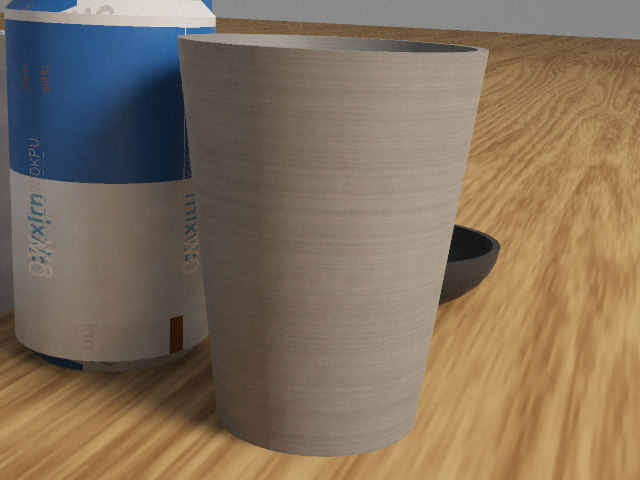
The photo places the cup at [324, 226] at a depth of 10 inches.
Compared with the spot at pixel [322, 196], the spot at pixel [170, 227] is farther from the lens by 3 inches.
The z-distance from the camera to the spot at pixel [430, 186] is 10 inches.
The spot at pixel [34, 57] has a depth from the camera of 12 inches.
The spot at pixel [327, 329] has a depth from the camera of 10 inches.
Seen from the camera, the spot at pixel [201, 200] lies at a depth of 10 inches.
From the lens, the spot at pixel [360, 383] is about 10 inches away.
